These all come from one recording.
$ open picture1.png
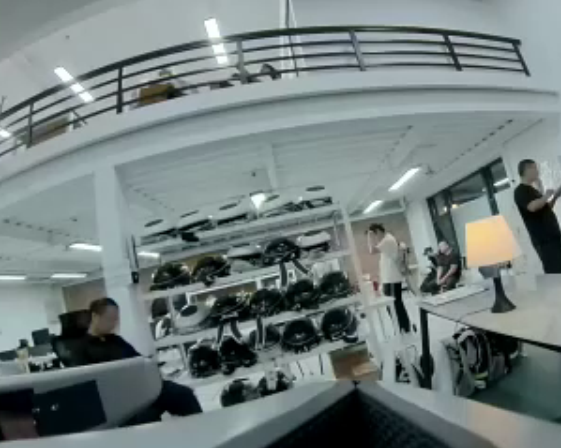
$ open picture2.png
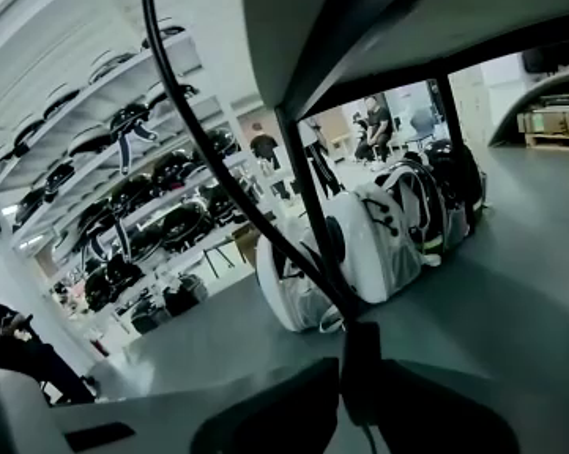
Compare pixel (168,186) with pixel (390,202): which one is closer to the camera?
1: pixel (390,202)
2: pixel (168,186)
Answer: 1
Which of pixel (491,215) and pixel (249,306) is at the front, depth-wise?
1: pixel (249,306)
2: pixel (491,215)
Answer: 2
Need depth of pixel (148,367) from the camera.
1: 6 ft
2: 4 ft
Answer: 2
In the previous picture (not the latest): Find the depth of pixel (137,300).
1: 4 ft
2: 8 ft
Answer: 2
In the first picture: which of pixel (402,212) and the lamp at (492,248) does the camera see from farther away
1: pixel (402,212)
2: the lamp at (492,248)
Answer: 1
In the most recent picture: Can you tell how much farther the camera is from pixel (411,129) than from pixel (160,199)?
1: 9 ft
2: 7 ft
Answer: 2
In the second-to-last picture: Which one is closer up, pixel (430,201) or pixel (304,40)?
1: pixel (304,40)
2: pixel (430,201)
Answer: 1
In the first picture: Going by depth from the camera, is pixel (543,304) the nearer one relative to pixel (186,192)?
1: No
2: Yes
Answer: 2
